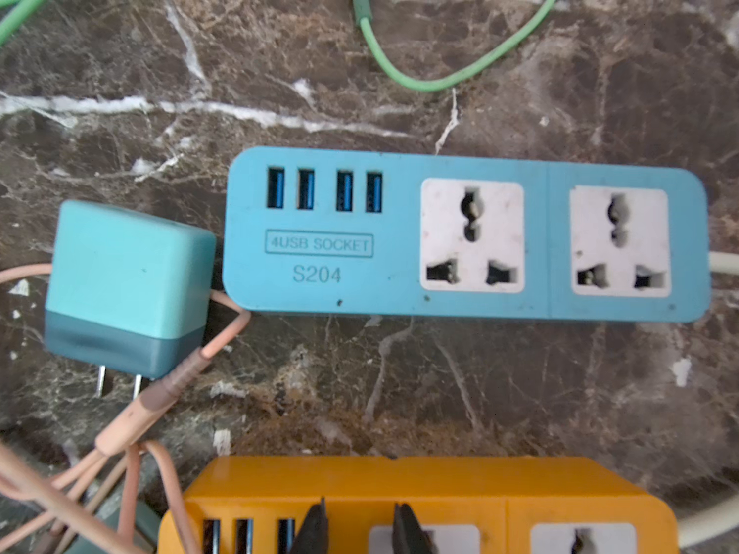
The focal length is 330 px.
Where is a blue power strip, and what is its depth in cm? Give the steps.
Position in the image: (460, 236)
Edge pixels: (225, 226), (708, 252)
Size in the image = √((708 - 225)² + (252 - 226)²) = 484 px
Real size ≈ 15.8 cm
Distance = focal length × real size / size in the image = 330 × 15.8 / 484 = 10.8 cm
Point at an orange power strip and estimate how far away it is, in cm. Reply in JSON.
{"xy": [450, 483], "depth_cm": 11.0}
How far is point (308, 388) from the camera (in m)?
0.13
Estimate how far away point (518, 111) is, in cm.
14.4
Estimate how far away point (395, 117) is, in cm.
14.1
